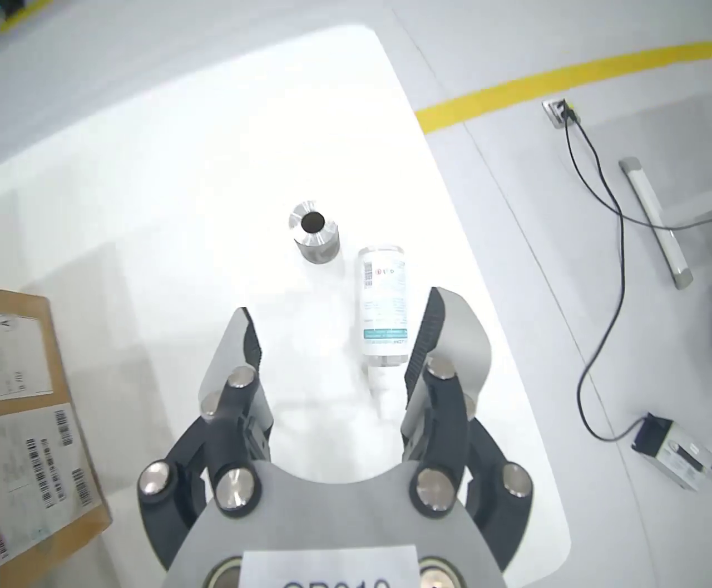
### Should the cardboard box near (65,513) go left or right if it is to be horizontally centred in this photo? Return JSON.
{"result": "right"}

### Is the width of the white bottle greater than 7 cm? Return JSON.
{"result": false}

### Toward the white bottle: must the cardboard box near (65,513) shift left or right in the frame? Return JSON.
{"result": "right"}

